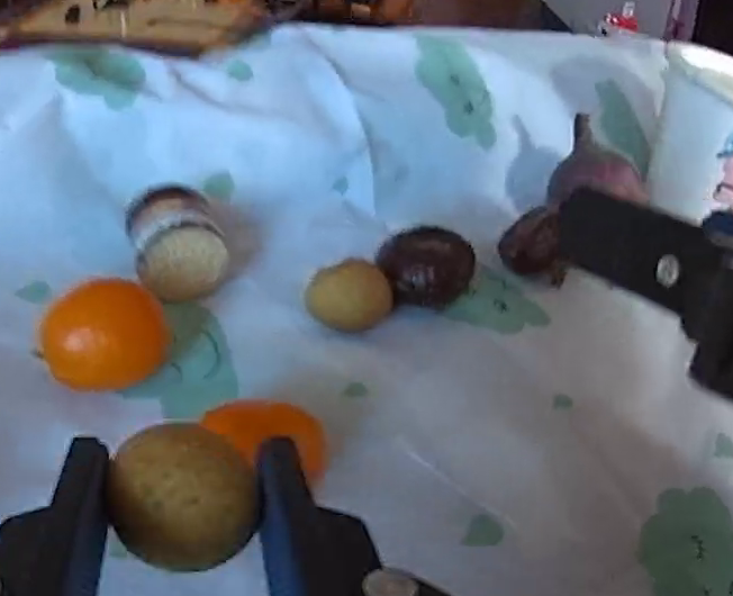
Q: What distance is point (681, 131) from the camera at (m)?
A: 0.30
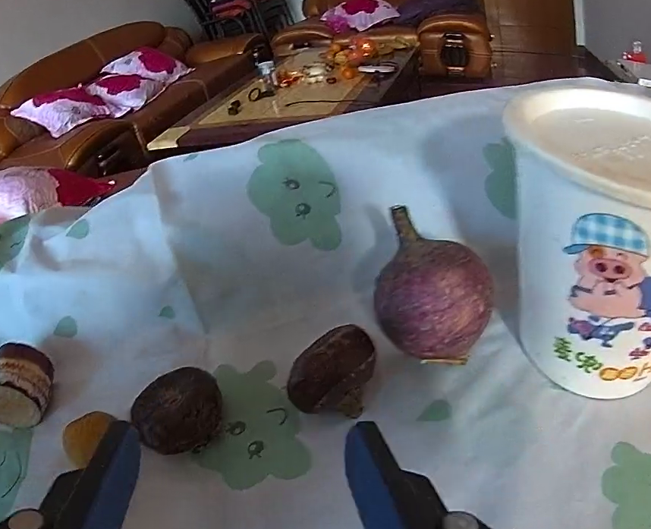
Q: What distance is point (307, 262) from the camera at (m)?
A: 0.22
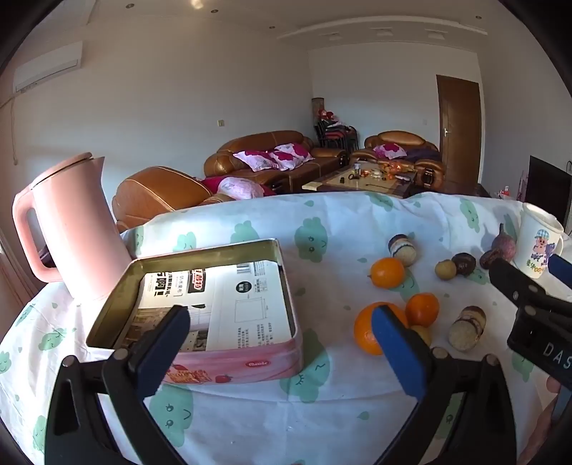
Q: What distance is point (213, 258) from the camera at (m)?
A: 0.27
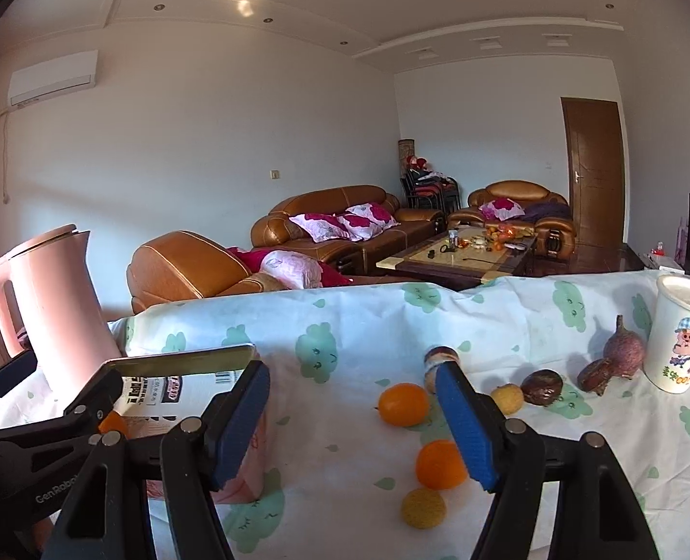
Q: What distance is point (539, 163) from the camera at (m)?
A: 3.18
